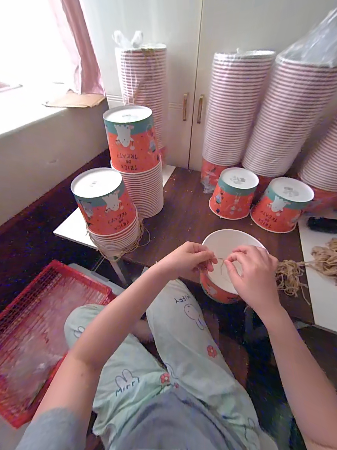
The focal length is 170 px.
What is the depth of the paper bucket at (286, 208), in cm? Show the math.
Opposite edges: (298, 180), (266, 230)
Real size ≈ 20.9 cm
Apparent size = √((298 − 266)² + (230 − 180)²) = 59 px
Distance from the camera = focal length × real size ÷ apparent size = 170 × 20.9 ÷ 59 = 60.2 cm
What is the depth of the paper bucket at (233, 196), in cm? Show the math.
Opposite edges: (241, 167), (225, 219)
Real size ≈ 20.5 cm
Apparent size = √((241 − 225)² + (219 − 167)²) = 54 px
Distance from the camera = focal length × real size ÷ apparent size = 170 × 20.5 ÷ 54 = 64.5 cm
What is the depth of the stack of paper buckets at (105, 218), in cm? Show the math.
Opposite edges: (90, 169), (124, 254)
Real size ≈ 28.2 cm
Apparent size = √((124 − 90)² + (254 − 169)²) = 92 px
Distance from the camera = focal length × real size ÷ apparent size = 170 × 28.2 ÷ 92 = 52.1 cm
